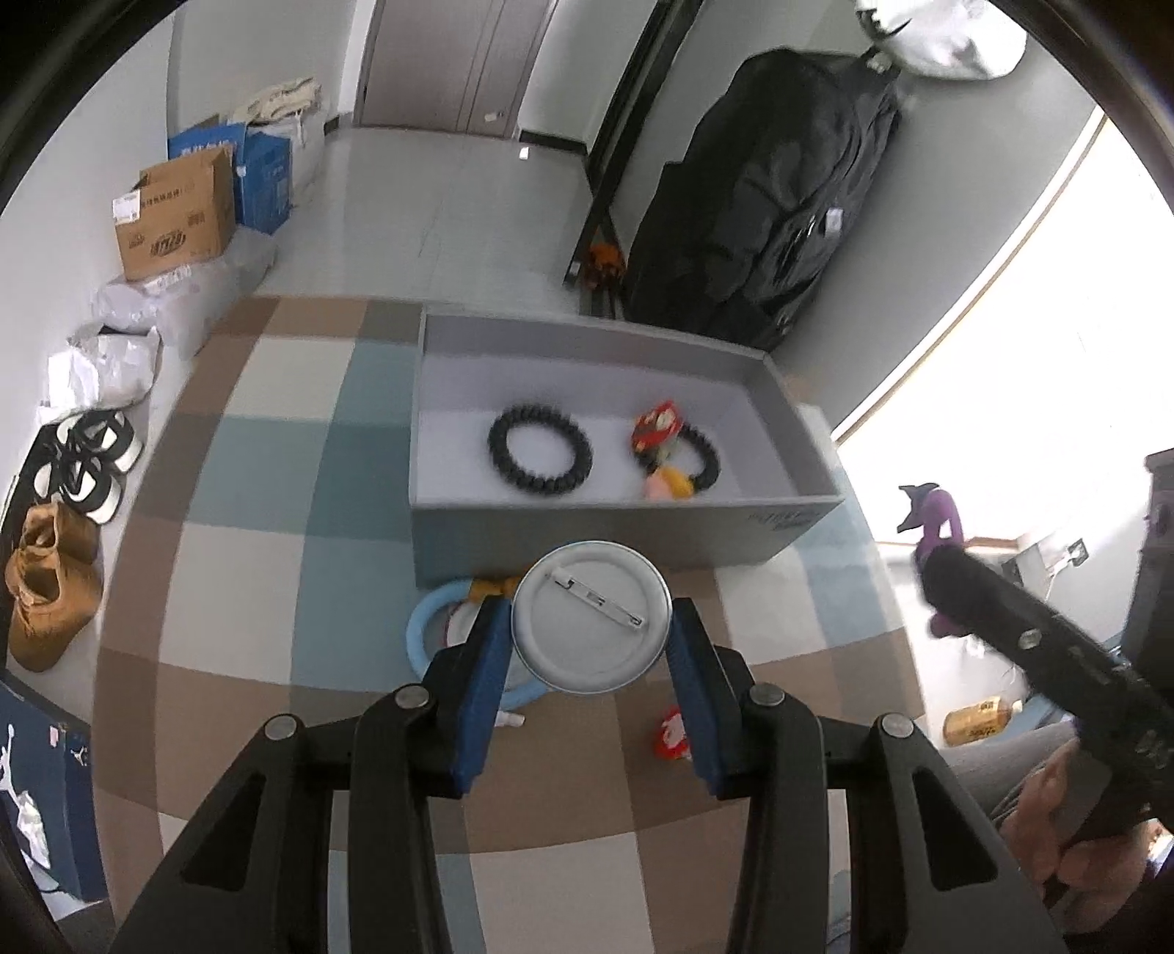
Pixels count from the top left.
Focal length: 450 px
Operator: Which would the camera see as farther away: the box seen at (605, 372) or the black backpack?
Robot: The black backpack
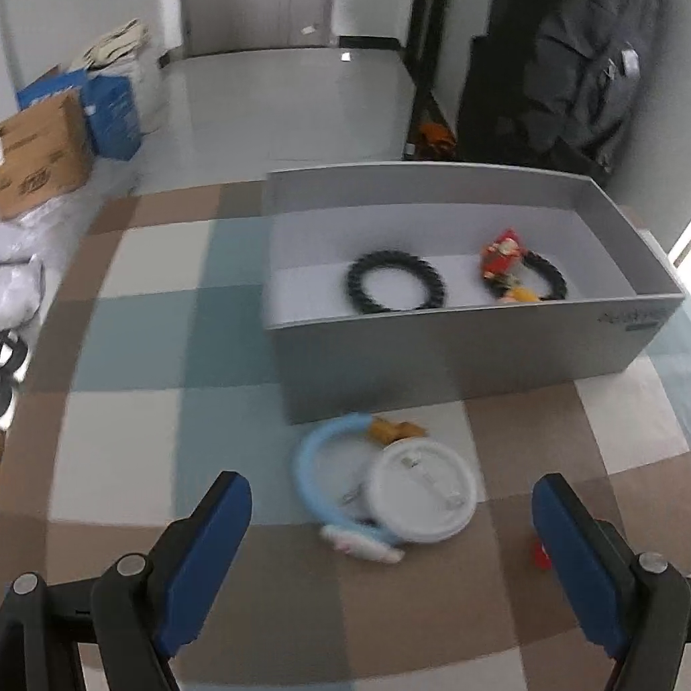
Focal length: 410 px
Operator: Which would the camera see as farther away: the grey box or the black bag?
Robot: The black bag
